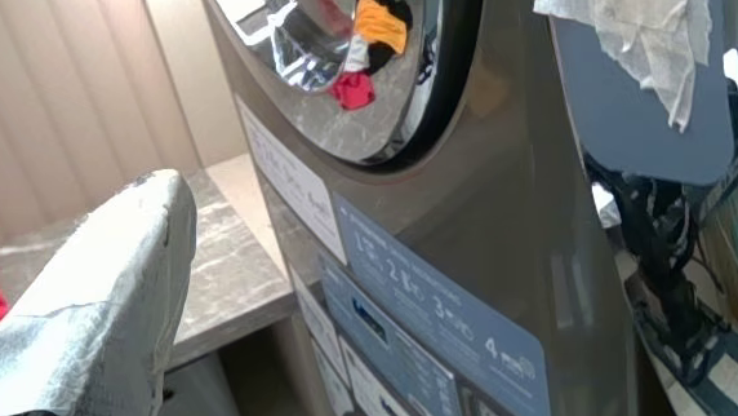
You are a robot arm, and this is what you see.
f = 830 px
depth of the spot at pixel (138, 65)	136 centimeters
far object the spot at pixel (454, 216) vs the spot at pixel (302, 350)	the spot at pixel (302, 350)
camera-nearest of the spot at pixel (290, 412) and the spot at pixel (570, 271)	the spot at pixel (570, 271)
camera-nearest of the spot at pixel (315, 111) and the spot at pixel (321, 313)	the spot at pixel (315, 111)
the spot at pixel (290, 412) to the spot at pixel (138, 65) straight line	61 centimeters
